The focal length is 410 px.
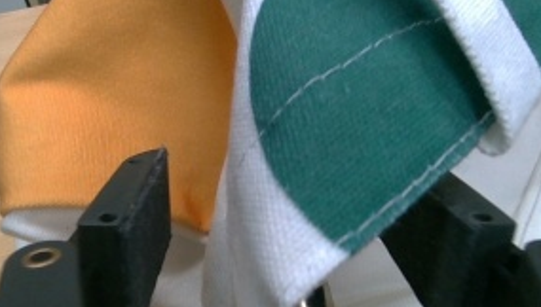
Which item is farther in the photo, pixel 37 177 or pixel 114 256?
pixel 37 177

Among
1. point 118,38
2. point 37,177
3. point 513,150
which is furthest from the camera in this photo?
point 513,150

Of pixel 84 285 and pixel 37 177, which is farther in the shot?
pixel 37 177

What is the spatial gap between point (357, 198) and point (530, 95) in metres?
0.048

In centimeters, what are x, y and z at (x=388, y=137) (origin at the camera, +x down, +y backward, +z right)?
(-0.3, -7.4, 2.0)

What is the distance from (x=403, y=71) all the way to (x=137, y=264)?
6.4 cm

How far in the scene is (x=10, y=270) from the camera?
5.8cm

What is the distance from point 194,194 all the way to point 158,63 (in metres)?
0.054

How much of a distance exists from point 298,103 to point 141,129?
9.6 centimetres

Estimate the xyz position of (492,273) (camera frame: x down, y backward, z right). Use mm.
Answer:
(21, -74, 38)

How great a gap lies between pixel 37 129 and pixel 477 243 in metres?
0.134

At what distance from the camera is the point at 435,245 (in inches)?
3.25

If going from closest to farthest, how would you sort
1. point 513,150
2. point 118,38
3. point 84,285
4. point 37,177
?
point 84,285, point 37,177, point 118,38, point 513,150

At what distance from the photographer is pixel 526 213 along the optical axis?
0.245 metres

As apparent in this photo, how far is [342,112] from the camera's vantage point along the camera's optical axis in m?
0.076

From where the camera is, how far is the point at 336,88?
0.078 metres

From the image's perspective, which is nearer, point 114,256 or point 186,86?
point 114,256

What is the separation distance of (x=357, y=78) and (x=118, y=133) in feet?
0.336

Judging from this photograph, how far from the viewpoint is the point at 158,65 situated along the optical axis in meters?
0.160

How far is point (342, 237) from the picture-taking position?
6.5 centimetres

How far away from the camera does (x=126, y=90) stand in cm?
15.7

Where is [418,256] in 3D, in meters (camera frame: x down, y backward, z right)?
(0.022, -0.089, 0.031)

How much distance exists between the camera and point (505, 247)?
0.241ft
